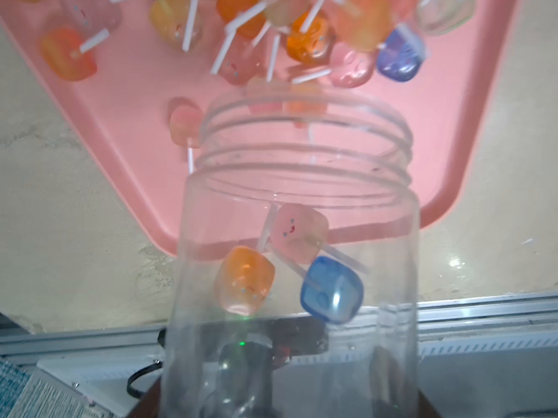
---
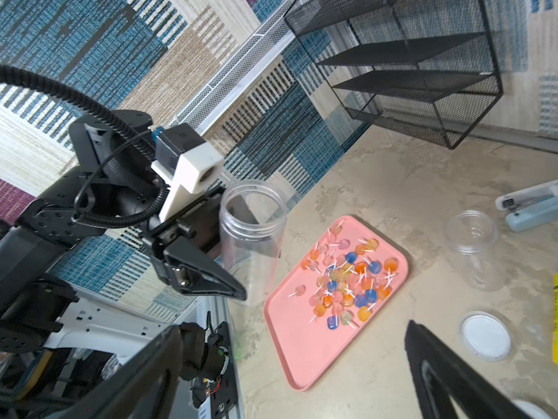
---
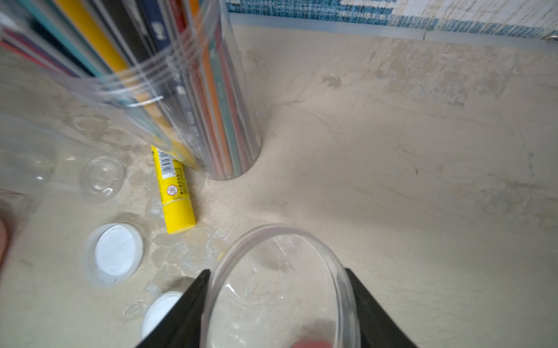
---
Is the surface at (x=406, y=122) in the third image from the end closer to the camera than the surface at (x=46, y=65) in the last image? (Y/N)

N.

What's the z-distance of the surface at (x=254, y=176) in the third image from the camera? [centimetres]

About 21.3 centimetres.

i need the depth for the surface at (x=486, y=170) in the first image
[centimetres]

About 18.5 centimetres.

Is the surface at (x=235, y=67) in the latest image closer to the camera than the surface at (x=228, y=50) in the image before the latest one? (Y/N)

Y.

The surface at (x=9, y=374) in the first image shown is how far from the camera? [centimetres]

About 38.4 centimetres.

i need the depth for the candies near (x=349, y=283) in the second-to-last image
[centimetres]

About 46.7 centimetres.

